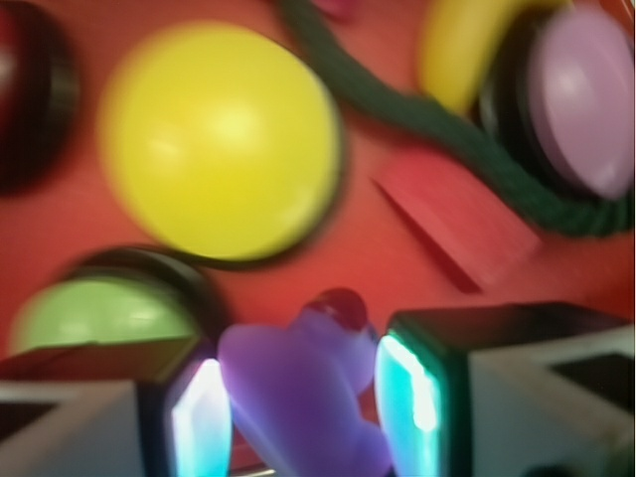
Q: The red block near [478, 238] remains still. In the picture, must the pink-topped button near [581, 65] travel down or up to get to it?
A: Down
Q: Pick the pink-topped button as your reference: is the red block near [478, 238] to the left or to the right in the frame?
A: Left
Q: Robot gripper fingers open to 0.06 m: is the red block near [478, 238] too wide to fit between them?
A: Nope
